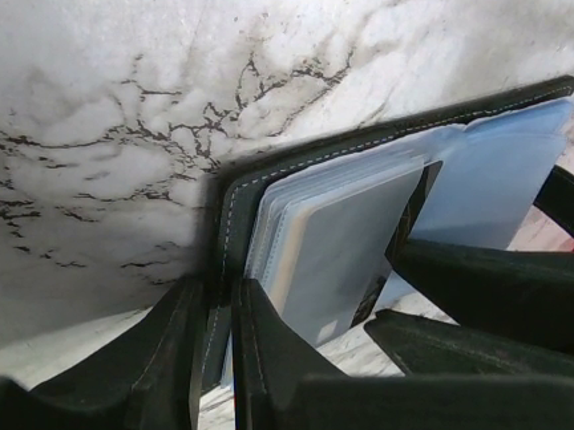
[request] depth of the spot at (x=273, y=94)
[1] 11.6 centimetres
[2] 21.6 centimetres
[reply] [1] 11.6 centimetres
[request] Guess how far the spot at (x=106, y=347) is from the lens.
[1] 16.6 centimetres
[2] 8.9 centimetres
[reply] [2] 8.9 centimetres
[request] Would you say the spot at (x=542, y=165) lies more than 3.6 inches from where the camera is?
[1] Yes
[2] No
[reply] [1] Yes
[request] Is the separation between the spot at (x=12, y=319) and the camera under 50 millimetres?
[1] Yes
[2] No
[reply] [2] No
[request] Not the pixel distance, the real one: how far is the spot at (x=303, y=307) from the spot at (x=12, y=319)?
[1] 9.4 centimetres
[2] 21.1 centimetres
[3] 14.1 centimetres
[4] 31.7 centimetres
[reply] [1] 9.4 centimetres
